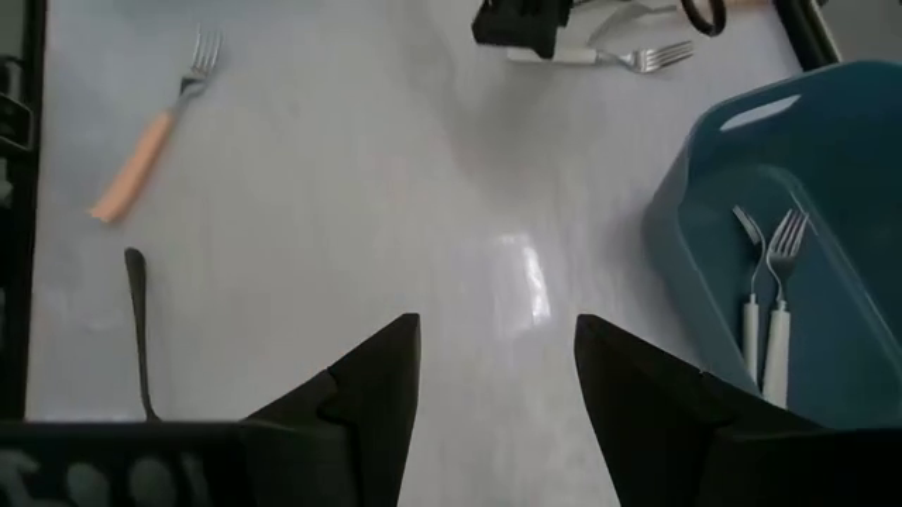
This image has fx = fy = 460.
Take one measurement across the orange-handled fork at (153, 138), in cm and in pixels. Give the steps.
Actual span ≈ 20.7 cm
Edge pixels: (105, 221), (217, 32)
Span in pixels = √((217 − 105)² + (221 − 32)²) = 220 px
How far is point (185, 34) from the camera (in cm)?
44.1
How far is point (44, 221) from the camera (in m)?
0.387
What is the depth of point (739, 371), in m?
0.297
